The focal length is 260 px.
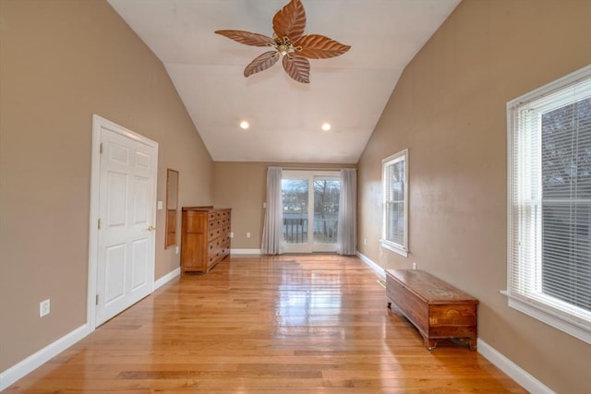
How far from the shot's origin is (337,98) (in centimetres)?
450

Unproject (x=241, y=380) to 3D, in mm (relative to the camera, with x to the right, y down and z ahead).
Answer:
(-390, 1325, 1857)

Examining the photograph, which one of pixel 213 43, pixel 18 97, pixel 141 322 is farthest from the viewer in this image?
pixel 213 43

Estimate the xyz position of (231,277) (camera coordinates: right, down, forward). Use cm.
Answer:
(-110, 138, 441)

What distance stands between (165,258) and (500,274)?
13.6 ft

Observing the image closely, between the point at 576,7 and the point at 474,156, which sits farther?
the point at 474,156

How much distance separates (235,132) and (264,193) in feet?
5.63

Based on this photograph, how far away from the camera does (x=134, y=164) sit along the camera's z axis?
3141 millimetres

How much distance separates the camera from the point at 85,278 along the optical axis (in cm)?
242

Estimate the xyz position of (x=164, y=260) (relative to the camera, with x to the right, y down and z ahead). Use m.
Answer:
(-2.02, 0.99, 3.98)

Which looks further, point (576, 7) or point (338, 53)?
point (338, 53)

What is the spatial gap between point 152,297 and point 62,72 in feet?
8.85

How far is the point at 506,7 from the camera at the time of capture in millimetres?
1982

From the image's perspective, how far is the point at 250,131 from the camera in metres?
5.34

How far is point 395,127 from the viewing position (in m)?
4.13

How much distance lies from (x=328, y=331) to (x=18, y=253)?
2575 mm

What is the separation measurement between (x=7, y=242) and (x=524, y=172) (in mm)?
3661

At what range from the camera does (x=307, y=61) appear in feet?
8.55

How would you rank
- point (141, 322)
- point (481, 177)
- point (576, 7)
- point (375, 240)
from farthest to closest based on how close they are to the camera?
1. point (375, 240)
2. point (141, 322)
3. point (481, 177)
4. point (576, 7)

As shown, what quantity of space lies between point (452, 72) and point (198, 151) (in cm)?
452

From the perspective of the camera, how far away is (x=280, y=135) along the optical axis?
5.45 meters

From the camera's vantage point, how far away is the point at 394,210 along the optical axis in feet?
14.0
